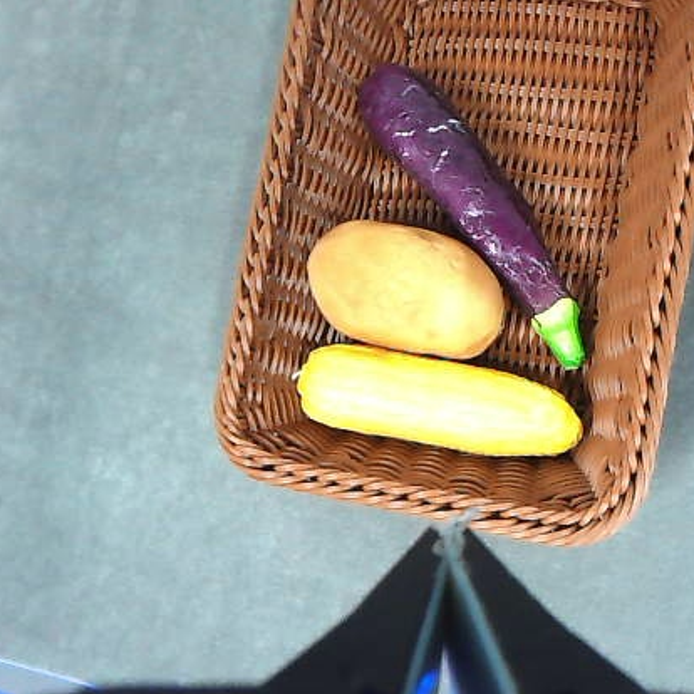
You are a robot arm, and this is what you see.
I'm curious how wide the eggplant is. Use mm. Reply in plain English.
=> Just about 31 mm.
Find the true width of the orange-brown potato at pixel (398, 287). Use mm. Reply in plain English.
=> roughly 53 mm
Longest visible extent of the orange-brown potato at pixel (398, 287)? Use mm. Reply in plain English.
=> Roughly 87 mm at its longest.
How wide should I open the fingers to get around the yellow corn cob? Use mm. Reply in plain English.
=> The yellow corn cob: about 37 mm.
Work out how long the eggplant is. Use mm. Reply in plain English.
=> around 150 mm
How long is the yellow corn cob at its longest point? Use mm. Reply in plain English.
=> About 130 mm, I think.
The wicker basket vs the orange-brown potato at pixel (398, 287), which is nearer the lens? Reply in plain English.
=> The orange-brown potato is closer.
